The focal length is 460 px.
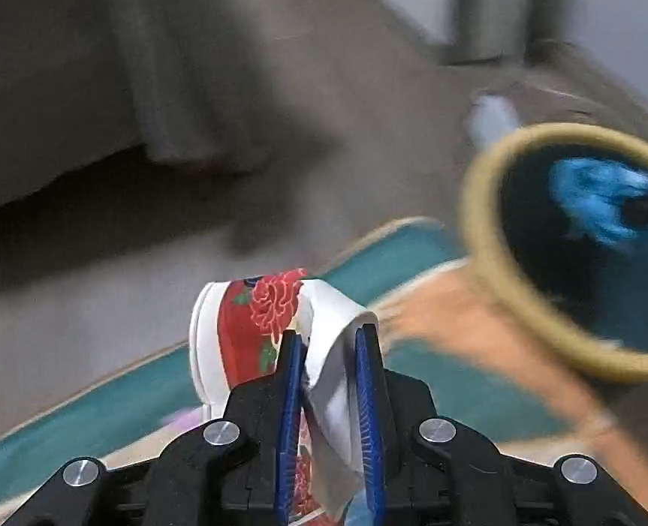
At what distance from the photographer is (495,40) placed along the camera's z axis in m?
0.922

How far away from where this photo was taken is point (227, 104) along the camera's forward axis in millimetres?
653

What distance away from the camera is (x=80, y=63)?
0.493m

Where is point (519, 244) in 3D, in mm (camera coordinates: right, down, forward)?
(208, -18, 464)

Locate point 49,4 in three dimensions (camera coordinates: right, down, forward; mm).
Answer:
(-343, -311, 432)

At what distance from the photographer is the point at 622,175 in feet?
0.728

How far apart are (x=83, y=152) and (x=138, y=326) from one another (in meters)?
0.262

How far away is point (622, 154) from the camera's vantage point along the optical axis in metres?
0.377

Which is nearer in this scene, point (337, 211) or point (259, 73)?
point (337, 211)

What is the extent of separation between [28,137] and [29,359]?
32.3 cm

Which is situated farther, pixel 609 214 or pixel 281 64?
pixel 281 64

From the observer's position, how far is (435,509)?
0.067m

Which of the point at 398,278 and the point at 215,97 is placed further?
the point at 215,97

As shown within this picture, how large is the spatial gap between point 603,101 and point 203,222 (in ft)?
2.781

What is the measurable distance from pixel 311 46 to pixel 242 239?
0.615 m

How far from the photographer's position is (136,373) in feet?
1.003

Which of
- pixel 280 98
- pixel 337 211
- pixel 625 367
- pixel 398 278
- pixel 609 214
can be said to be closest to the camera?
pixel 609 214

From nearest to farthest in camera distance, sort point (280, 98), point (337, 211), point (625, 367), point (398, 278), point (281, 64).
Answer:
point (625, 367) < point (398, 278) < point (337, 211) < point (280, 98) < point (281, 64)

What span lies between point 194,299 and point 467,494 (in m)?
0.602

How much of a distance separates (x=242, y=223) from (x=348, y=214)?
164 mm

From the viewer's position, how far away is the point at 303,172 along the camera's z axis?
0.764 meters

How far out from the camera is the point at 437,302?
317 millimetres

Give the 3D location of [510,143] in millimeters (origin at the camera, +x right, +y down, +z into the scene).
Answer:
(165, -104, 376)
